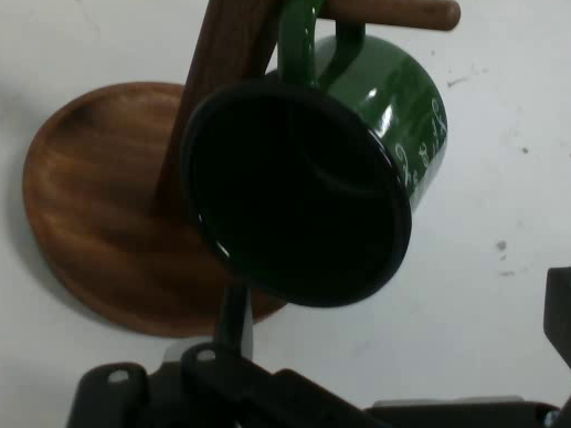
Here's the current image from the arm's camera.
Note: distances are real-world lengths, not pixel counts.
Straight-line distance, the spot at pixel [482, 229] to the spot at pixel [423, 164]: 17.6 centimetres.
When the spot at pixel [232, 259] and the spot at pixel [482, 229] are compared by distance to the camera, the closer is the spot at pixel [232, 259].
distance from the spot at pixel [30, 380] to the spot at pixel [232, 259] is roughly 8.9 centimetres
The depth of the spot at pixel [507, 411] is 11.2 centimetres.
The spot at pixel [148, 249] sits 29.0 centimetres from the camera.
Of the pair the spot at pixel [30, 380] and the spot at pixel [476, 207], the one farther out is the spot at pixel [476, 207].
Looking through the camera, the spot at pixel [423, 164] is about 24.1 centimetres away.
